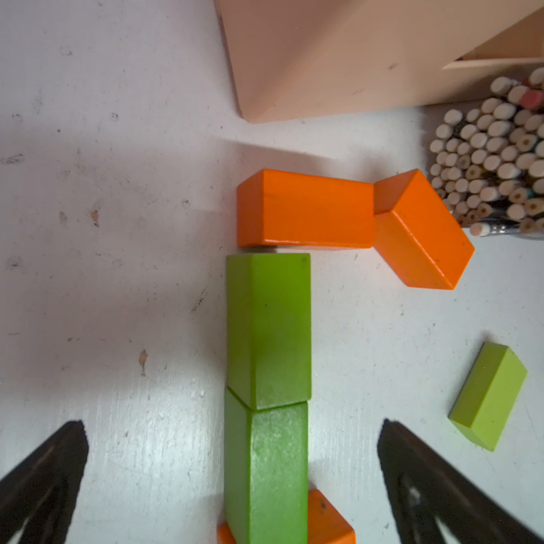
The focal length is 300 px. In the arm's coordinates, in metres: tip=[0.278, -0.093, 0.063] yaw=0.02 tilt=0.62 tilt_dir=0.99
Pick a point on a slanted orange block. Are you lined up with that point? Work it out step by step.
Slanted orange block: pixel (421, 230)
Going straight down, the gripper lands at: (188, 385)
Error right in the image: about 0.114 m
Error up in the image: about 0.070 m
Image right, in the arm's axes = (cos(yaw), sin(yaw)) = (cos(0.02), sin(0.02)) = (1.000, 0.020)
Image up, in the arm's axes = (-sin(yaw), cos(yaw)) = (-0.020, 1.000)
Move = error right * image right + error up * image up = 0.114 * (1.000, 0.020) + 0.070 * (-0.020, 1.000) = (0.113, 0.072) m
New position = tip + move = (0.278, -0.093) + (0.113, 0.072) = (0.391, -0.021) m
Distance to move = sqrt(0.113^2 + 0.072^2) = 0.134 m
Lined up (within 0.02 m)? 0.134 >= 0.02, so no
